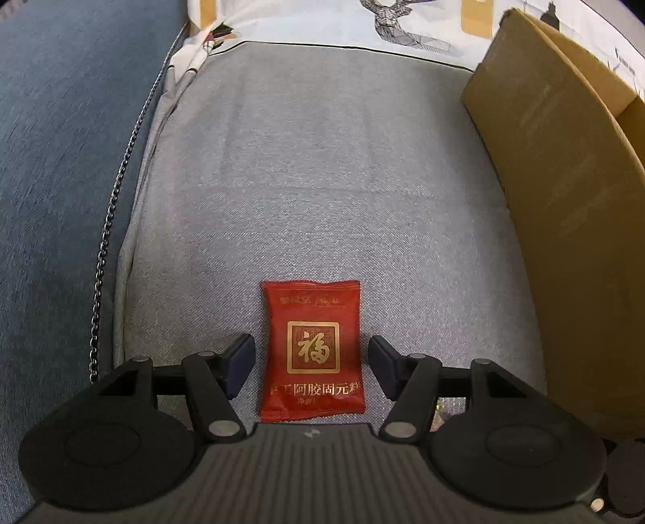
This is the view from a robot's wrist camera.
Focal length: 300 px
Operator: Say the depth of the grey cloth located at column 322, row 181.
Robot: around 207 millimeters
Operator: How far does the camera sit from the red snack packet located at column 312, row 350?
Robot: around 162 millimeters
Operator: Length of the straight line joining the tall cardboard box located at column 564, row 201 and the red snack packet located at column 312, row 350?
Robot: around 200 millimeters
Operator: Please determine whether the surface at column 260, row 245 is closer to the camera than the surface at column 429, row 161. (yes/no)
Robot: yes
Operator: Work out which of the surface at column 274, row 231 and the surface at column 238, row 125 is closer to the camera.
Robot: the surface at column 274, row 231
